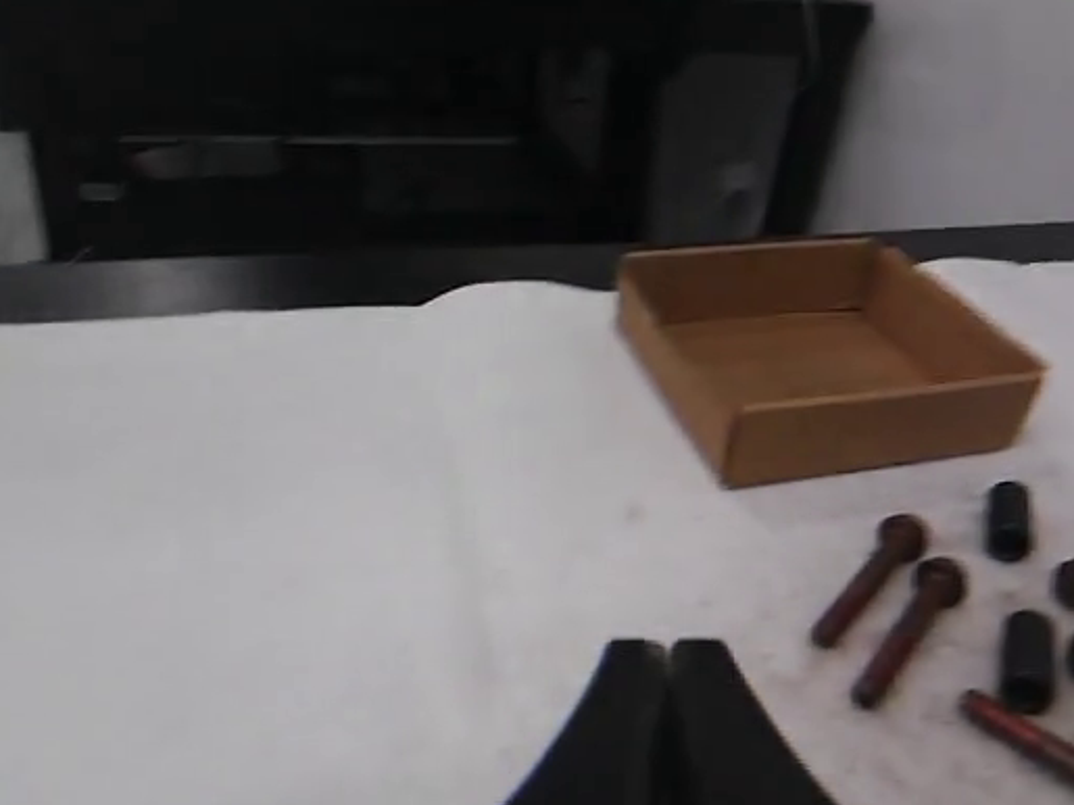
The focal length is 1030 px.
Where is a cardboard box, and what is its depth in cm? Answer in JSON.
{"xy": [803, 357], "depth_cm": 51.6}
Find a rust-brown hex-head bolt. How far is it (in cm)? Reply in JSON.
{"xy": [901, 537], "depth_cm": 39.4}
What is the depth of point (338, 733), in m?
0.30
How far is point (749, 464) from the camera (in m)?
0.41
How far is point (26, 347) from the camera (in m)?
0.45
